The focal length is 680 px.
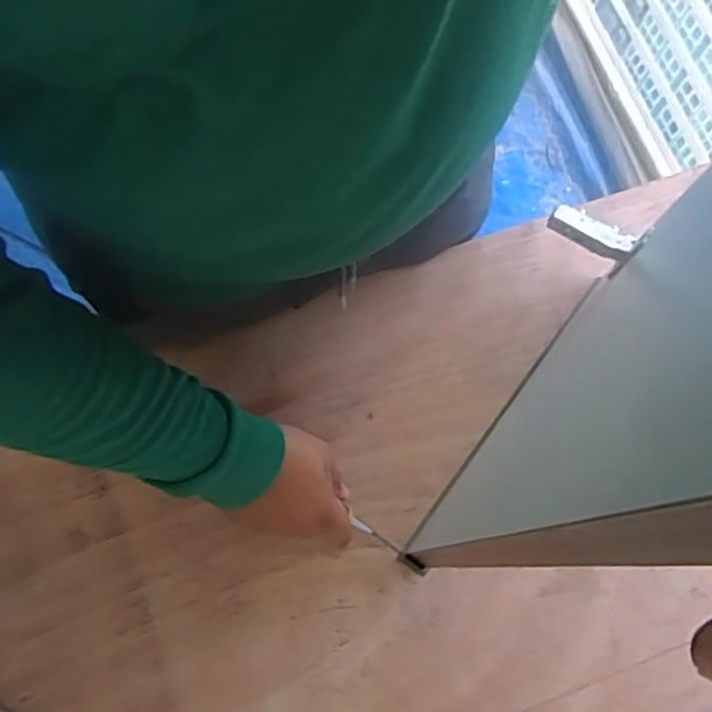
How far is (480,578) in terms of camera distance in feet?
1.904

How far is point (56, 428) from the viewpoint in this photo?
360 mm

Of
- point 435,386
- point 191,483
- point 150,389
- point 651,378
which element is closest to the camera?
point 150,389

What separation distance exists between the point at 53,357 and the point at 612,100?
4.577 ft

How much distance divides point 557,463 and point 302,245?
1.149 ft

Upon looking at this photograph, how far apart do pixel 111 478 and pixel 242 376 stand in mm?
152

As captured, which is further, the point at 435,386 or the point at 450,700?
the point at 435,386

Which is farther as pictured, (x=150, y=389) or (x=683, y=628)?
(x=683, y=628)

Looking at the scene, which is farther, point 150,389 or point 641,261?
point 641,261

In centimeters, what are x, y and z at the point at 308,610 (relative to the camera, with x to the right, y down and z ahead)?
(-4.1, 21.8, 56.9)

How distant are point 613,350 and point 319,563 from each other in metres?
0.303

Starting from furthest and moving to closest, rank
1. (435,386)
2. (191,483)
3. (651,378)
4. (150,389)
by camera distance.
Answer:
(435,386) → (651,378) → (191,483) → (150,389)

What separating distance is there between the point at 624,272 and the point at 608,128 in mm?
1012

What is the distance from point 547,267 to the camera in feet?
2.239

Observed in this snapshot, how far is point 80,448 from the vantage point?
1.256ft

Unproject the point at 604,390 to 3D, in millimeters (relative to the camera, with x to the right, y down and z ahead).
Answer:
(202, 30, 572)

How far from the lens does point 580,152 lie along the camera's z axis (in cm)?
146.3

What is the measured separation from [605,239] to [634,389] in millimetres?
123

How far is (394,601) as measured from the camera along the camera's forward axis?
574mm

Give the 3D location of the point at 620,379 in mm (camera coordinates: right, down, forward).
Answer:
(212, 20, 563)

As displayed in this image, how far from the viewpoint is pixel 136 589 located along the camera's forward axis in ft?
1.862

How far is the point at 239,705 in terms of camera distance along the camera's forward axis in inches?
21.36

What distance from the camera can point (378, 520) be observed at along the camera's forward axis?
1.950 feet
